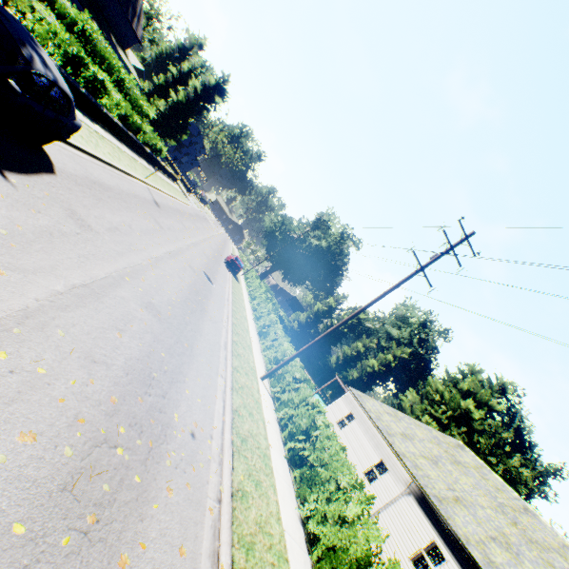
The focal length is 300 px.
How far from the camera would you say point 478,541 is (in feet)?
42.4

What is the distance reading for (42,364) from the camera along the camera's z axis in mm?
3734

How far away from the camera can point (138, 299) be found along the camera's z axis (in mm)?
7432

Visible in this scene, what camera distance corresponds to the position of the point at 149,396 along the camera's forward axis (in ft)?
17.5

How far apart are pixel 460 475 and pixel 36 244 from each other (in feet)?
73.7

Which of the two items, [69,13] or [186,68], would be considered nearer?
[69,13]

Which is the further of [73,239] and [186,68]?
[186,68]

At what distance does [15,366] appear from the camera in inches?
134

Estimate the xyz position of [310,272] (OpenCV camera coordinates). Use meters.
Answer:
(5.94, -2.56, 68.62)

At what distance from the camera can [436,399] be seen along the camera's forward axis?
46251 millimetres

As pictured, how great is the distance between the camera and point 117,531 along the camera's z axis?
325 centimetres

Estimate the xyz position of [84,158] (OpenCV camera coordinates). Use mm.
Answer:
(-6900, -4328, 10682)

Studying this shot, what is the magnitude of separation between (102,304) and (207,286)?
1062 centimetres

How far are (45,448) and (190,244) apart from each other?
18.0 m

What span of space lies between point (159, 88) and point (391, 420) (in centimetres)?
7078

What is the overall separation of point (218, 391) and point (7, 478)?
5.94 meters

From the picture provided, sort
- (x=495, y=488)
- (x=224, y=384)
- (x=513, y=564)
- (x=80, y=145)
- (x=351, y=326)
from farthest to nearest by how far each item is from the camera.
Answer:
(x=351, y=326), (x=495, y=488), (x=513, y=564), (x=80, y=145), (x=224, y=384)

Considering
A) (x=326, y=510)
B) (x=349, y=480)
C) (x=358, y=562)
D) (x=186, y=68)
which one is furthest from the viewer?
(x=186, y=68)

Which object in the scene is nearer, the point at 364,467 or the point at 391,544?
the point at 391,544

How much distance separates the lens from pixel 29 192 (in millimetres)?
6005

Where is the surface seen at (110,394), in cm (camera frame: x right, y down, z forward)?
(-255, 162, 448)

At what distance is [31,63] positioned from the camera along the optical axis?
5.66 meters

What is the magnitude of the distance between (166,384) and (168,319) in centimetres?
269
